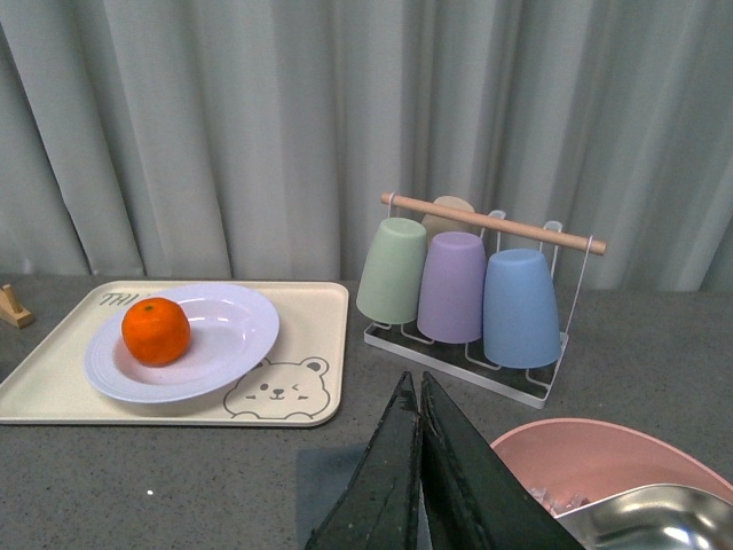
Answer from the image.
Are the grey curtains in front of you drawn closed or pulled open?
Drawn closed

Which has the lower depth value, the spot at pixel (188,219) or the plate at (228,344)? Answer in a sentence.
The plate at (228,344) is the nearer one.

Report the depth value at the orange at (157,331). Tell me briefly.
Roughly 513 mm.

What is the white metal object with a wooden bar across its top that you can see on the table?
It is a rack for holding cups.

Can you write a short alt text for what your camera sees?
A robot gripper faces a dark table with an orange on a plate, a bear-print tray, a rack of pastel cups and a pink bowl.

